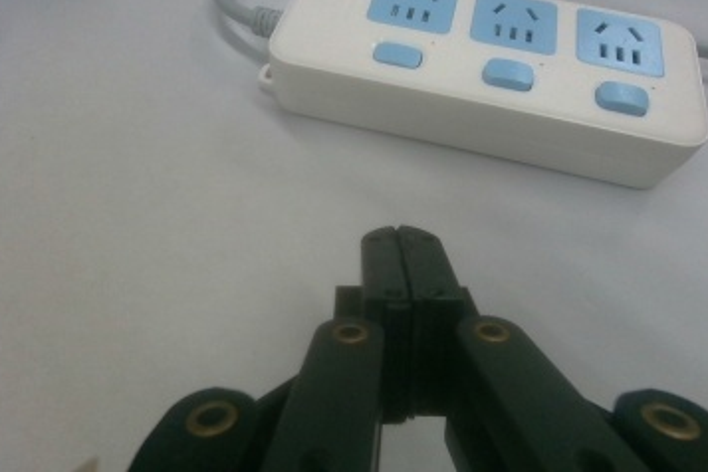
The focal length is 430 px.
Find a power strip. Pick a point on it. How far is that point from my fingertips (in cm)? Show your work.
Where the fingertips would meet: pixel (392, 258), depth ~ 11.2 cm
Power strip: pixel (544, 82), depth ~ 16.1 cm
Forward = object depth - fingertip depth = 16.1 - 11.2 = 4.9 cm
Right of the fingertips ~ 6.1 cm
Down from the fingertips ~ -6.3 cm
Total distance = sqrt(forward**2 + right**2 + down**2) = sqrt(4.9**2 + 6.1**2 + (-6.3)**2) = 10.0 cm
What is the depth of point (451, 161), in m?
0.18
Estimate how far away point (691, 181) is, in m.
0.18
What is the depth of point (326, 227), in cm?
16.2
